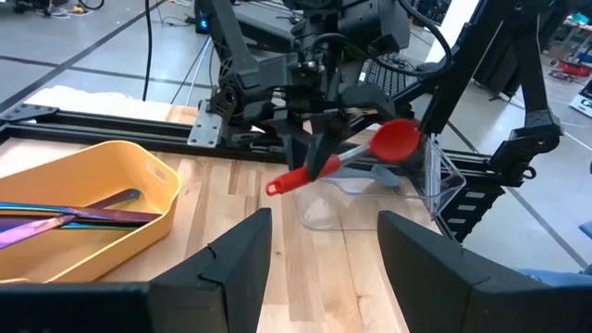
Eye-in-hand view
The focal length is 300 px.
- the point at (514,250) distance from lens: 1.74 m
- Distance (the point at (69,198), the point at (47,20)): 3.69 m
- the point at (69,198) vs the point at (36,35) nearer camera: the point at (69,198)
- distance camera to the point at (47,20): 2.95 m
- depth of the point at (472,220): 0.71 m
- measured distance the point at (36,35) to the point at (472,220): 3.58 m
